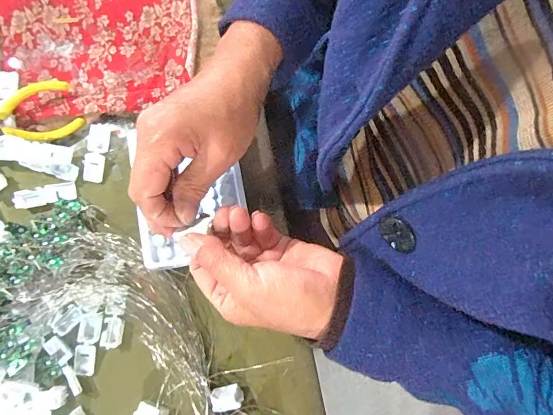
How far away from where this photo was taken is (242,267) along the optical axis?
250 mm

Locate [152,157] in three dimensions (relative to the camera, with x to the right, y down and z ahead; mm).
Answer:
(-76, -30, 236)

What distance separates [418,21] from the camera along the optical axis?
0.531 feet

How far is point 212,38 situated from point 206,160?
0.645 ft

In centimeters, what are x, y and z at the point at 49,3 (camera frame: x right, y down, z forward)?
(-22.2, -19.9, 37.4)

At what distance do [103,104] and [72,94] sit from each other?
0.03 meters

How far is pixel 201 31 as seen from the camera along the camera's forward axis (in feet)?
1.28

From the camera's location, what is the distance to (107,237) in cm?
34.6

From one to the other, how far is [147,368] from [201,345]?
0.06m

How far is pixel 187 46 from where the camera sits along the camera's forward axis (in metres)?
0.39

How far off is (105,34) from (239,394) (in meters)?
0.37

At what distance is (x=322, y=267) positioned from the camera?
266mm

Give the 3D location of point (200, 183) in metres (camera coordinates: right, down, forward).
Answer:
(-0.052, -0.016, 0.264)

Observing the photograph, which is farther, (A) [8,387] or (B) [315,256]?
(A) [8,387]

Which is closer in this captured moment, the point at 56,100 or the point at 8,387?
the point at 8,387

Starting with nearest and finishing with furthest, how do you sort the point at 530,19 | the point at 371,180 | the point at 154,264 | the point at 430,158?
1. the point at 530,19
2. the point at 430,158
3. the point at 371,180
4. the point at 154,264

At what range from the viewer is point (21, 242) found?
0.33 meters

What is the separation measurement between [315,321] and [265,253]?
0.07 meters

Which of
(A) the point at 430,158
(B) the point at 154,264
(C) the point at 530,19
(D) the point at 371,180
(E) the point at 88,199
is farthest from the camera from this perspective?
(E) the point at 88,199

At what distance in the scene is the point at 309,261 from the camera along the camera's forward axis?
0.28m

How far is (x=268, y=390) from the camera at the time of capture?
35.2cm

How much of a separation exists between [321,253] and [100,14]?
321mm
